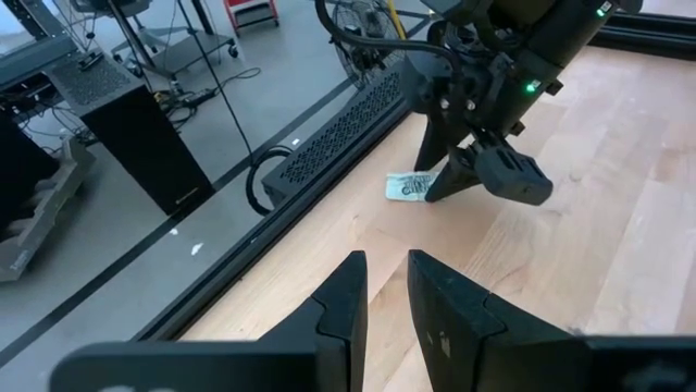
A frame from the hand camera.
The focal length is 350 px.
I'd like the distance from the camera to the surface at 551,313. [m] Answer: 0.26 m
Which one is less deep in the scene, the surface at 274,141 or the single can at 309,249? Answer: There isn't a single can in this view.
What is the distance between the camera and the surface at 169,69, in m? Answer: 2.49 m
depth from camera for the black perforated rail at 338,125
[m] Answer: 0.90 m
